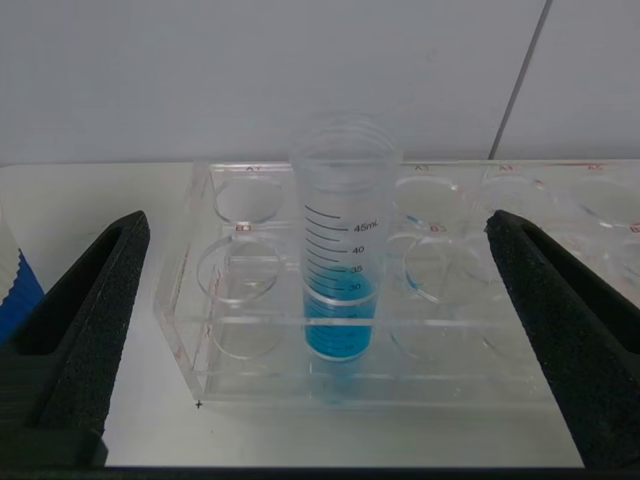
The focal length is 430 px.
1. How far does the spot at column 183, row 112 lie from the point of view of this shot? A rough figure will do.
11 inches
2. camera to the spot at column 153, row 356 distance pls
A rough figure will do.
9 inches
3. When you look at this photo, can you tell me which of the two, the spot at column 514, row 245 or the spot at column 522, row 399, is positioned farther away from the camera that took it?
The spot at column 522, row 399
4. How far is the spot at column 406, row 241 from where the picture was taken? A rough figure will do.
10 inches
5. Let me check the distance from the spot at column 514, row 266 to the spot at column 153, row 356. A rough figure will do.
7 inches
